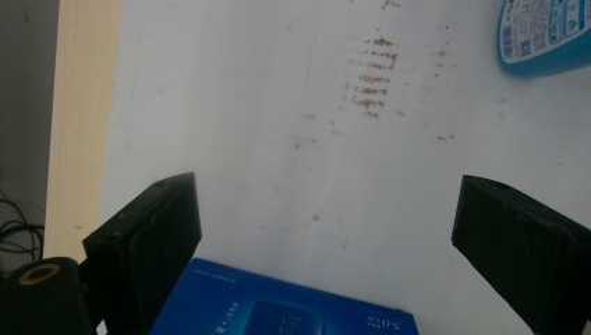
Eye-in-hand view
**Question:** Which is nearest the camera out of the spot at x=538, y=110 and the spot at x=307, y=284? Reply in plain English.
**Answer:** It looks like the spot at x=538, y=110 is nearer.

**Question:** Work out how far the spot at x=455, y=123 is from the camera's viewpoint. Reply in plain English.
**Answer:** Approximately 281 mm.

**Question:** Along the viewing direction, how far away is the spot at x=41, y=292? Reply in plain English.
**Answer:** About 52 mm from the camera.

**Question:** Give the depth of the spot at x=406, y=291 relative to the camera. Reply in plain English.
**Answer:** Maybe 314 mm.

